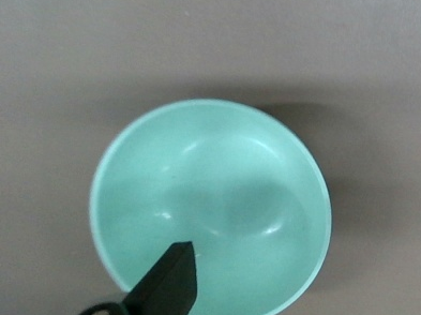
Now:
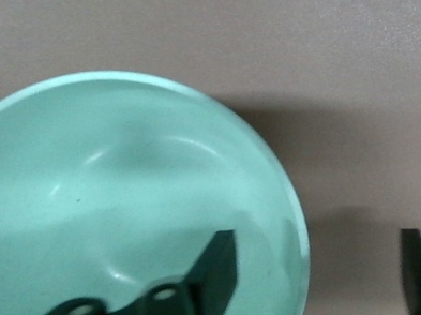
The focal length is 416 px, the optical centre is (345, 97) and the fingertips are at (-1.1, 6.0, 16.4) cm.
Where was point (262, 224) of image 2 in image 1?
[298, 194]
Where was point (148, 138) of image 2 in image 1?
[221, 136]
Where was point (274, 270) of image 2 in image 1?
[306, 226]
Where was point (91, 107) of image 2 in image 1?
[188, 117]
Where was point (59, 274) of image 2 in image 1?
[166, 224]
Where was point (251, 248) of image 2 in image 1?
[290, 210]
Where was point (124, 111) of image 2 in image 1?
[207, 121]
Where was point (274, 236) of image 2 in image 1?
[307, 203]
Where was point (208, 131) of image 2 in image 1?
[262, 133]
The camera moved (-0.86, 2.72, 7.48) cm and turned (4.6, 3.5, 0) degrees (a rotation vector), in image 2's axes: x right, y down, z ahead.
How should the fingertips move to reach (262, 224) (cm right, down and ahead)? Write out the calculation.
Match in image 1: (298, 194)
Lens distortion: small, but the shift is too small to rely on once the turn is undone
Depth ≈ 18.5 cm
Right of the camera = (x − centre x) × depth / focal length = (262 − 345) × 18.5 / 416 = -3.7 cm
Down from the camera = (y − centre y) × depth / focal length = (224 − 97) × 18.5 / 416 = 5.6 cm
From the fingertips = (right, down, depth) − fingertips = (-3.7, 5.6, 18.5) − (-1.1, 6.0, 16.4) = (-2.6, -0.4, 2.1) cm
Between the fingers? no
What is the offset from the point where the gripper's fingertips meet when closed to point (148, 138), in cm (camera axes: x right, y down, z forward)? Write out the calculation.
Match in image 1: (221, 136)
Lens distortion: small
With the camera's turn undone = (221, 136) rotated by (-4.6, -3.5, 0) degrees = (191, 171)
Shift in x = 191 − 148 = 43 px
Pixels from centre = 191 − 345 = -154 px
Depth = (focal length × move right − pixels from centre × move ahead) / shift = (416 × (-0.86) − (-154) × 7.48) / 43 = (-357.76 − (-1151.92)) / 43 = 794.16 / 43 = 18.5 cm
Right of the camera = (x − centre x) × depth / focal length = (148 − 345) × 18.5 / 416 = -8.8 cm
Down from the camera = (y − centre y) × depth / focal length = (138 − 97) × 18.5 / 416 = 1.8 cm
From the fingertips = (right, down, depth) − fingertips = (-8.8, 1.8, 18.5) − (-1.1, 6.0, 16.4) = (-7.7, -4.2, 2.1) cm
Between the fingers? no
